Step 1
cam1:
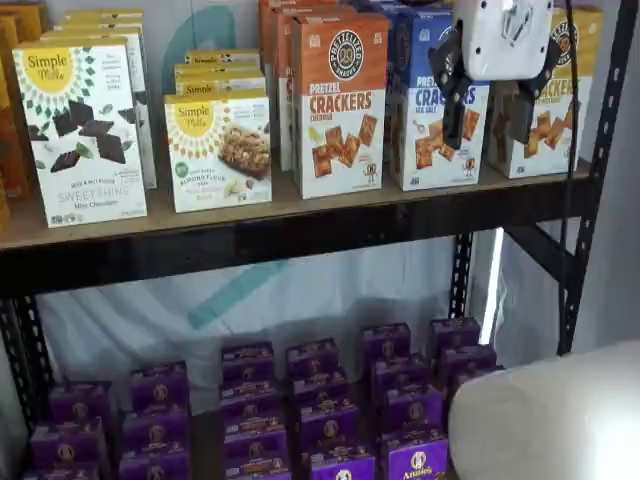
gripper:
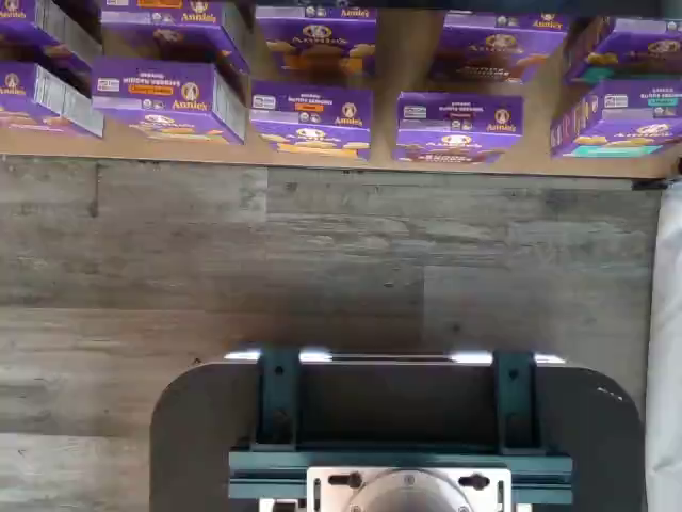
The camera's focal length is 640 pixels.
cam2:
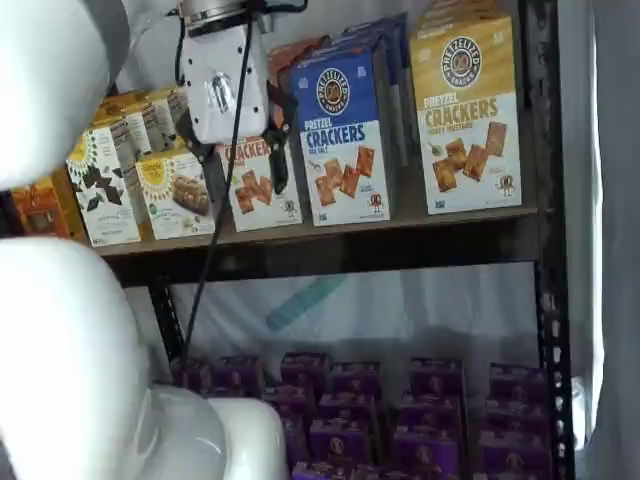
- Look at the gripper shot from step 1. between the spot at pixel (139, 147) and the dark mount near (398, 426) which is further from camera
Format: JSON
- {"value": "spot at pixel (139, 147)"}
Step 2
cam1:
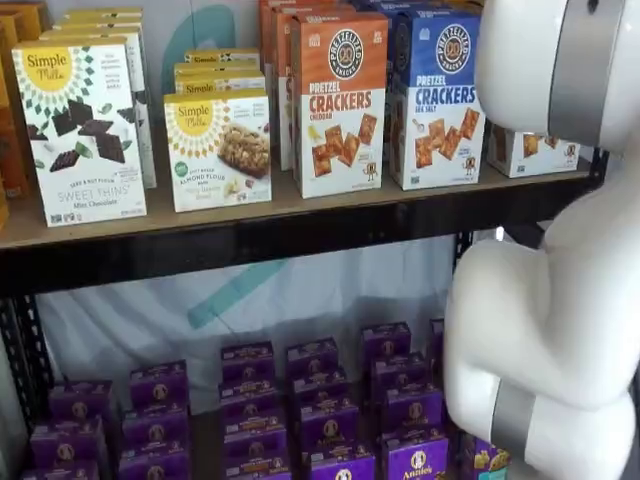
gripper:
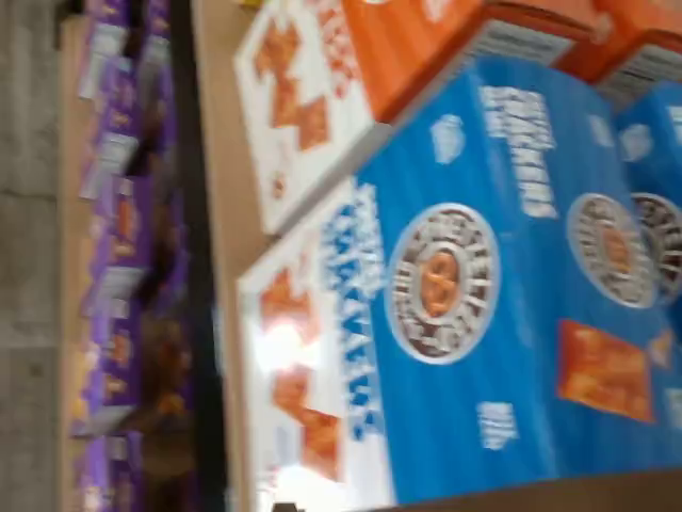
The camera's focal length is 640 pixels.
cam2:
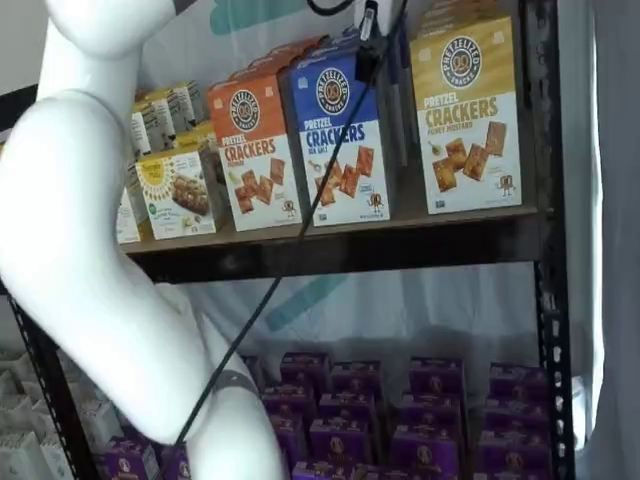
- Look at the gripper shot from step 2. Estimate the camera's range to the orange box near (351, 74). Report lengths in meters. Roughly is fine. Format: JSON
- {"value_m": 0.33}
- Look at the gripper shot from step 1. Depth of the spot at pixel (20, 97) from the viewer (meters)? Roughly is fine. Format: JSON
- {"value_m": 0.74}
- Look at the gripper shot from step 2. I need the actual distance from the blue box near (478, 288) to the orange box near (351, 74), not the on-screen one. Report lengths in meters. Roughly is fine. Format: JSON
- {"value_m": 0.16}
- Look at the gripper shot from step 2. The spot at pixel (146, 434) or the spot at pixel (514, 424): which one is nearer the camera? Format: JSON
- {"value": "spot at pixel (514, 424)"}
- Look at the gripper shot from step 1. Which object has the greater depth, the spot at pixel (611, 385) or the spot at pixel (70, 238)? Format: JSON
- {"value": "spot at pixel (70, 238)"}
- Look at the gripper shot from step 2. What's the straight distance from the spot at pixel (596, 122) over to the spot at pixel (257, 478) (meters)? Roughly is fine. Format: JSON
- {"value_m": 0.24}
